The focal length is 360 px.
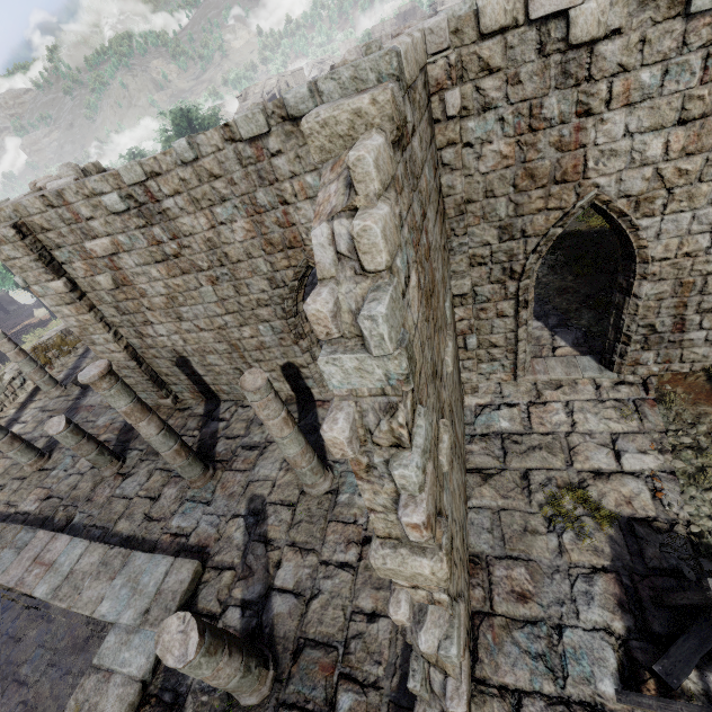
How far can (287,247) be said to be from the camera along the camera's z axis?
7.62 meters

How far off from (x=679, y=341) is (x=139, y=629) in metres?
11.7

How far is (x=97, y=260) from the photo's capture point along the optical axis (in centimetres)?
901

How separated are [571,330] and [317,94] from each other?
319 inches

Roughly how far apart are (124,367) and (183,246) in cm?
548

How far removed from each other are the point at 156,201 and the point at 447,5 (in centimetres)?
10266

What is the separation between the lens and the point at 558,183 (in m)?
5.71

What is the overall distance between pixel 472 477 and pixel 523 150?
19.2 feet

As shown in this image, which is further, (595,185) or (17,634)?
(17,634)

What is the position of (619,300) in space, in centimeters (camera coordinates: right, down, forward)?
(515, -109, 706)

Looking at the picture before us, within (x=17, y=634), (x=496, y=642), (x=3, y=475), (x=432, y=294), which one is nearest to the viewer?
(x=432, y=294)

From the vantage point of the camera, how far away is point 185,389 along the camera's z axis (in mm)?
12154

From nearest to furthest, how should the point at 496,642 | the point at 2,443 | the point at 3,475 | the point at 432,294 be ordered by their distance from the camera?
1. the point at 432,294
2. the point at 496,642
3. the point at 2,443
4. the point at 3,475

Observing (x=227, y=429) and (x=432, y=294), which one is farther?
(x=227, y=429)

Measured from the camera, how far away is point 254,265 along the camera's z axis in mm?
8140

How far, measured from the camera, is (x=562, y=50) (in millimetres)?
4733

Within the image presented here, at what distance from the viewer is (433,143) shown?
16.9 ft

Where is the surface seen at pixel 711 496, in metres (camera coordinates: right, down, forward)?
(5.77, 2.28, 5.85)

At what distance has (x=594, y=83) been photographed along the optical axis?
192 inches

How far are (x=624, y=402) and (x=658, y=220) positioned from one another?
3.66 m

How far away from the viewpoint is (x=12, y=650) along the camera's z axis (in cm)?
768

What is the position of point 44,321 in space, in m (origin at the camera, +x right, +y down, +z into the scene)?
(-27.51, -3.02, 31.82)

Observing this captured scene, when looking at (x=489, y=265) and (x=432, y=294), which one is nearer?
(x=432, y=294)
